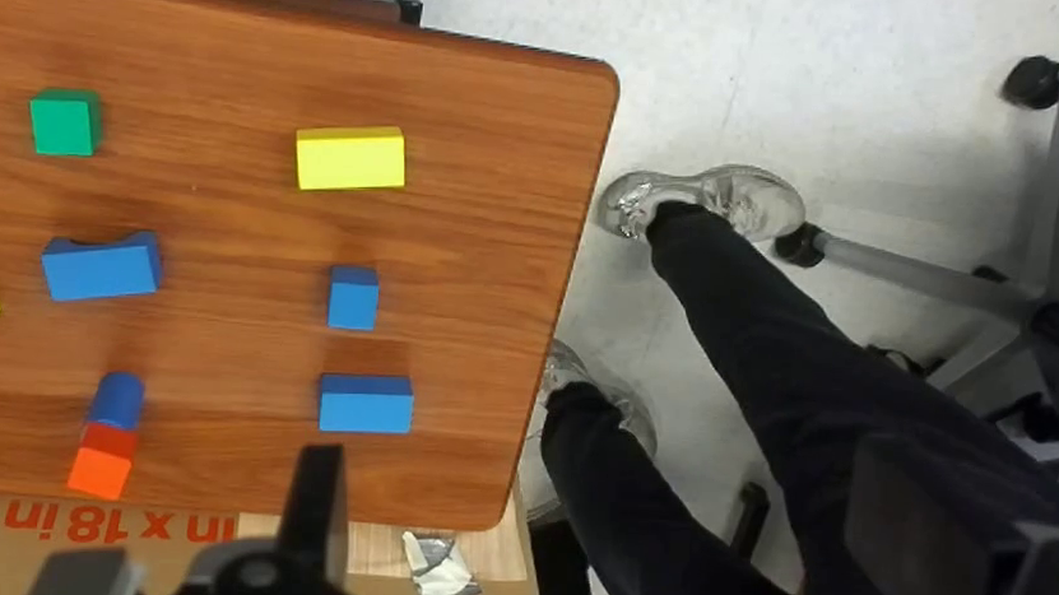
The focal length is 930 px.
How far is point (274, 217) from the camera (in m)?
0.56
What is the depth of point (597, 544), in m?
0.95
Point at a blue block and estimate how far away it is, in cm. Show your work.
Pixel: (91, 272)
Edges: (43, 271), (160, 261)
Apparent size = √((160 − 43)² + (271 − 261)²) = 117 px
Actual size ≈ 6.6 cm
Distance = focal length × actual size / apparent size = 930 × 6.6 / 117 = 52.5 cm
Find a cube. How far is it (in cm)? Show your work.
Pixel: (68, 122)
Edges: (65, 89), (65, 154)
Apparent size = 154 − 89 = 65 px
Actual size ≈ 3.3 cm
Distance = focal length × actual size / apparent size = 930 × 3.3 / 65 = 47.2 cm
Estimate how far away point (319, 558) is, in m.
0.12
